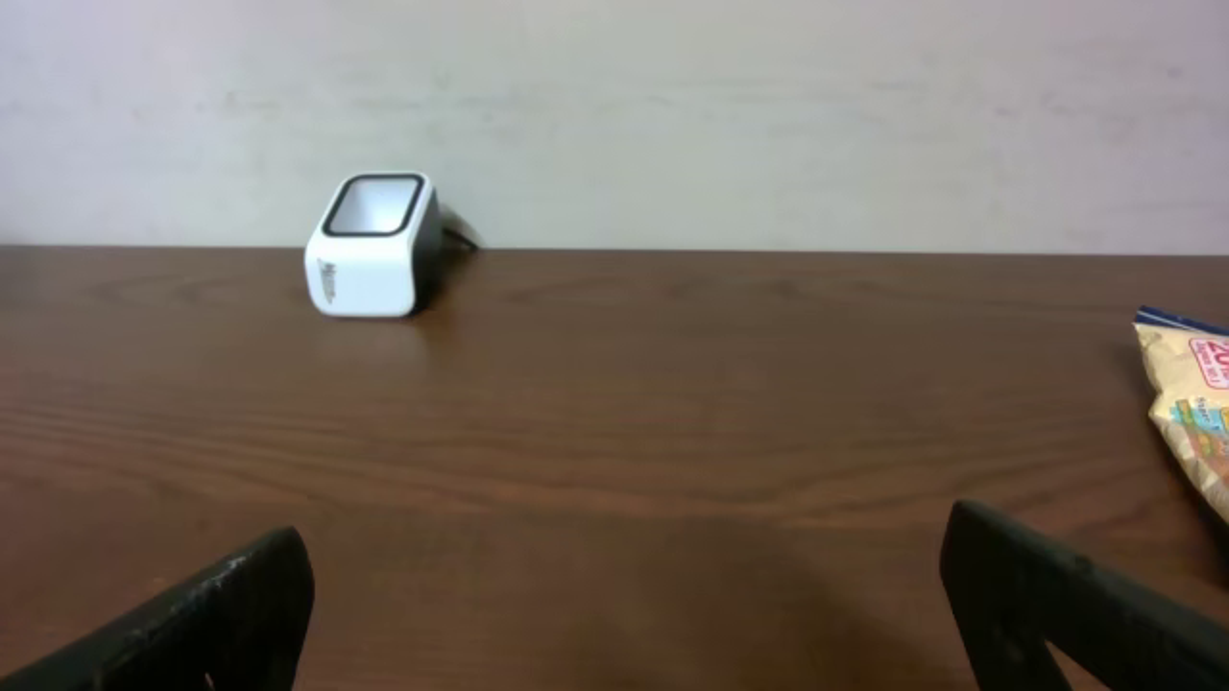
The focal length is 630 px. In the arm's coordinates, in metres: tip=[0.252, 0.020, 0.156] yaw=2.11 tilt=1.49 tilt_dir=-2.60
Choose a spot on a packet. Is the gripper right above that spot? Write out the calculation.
Packet: pixel (1183, 344)
Going straight down, the gripper lands: below the picture
Gap right in the picture: about 0.345 m
Gap up in the picture: about 0.262 m
Picture right, in the arm's axes = (cos(yaw), sin(yaw)) = (cos(2.11), sin(2.11)) = (-0.513, 0.858)
Picture up, in the arm's axes = (-sin(yaw), cos(yaw)) = (-0.858, -0.513)
Move = gap right * picture right + gap up * picture up = 0.345 * (-0.513, 0.858) + 0.262 * (-0.858, -0.513) = (-0.402, 0.162) m
Goal = tip + move = (0.252, 0.020) + (-0.402, 0.162) = (-0.150, 0.182) m
Length of the move = sqrt((-0.402)^2 + 0.162^2) = 0.433 m
Lined up (within 0.02 m)? 0.433 >= 0.02, so no
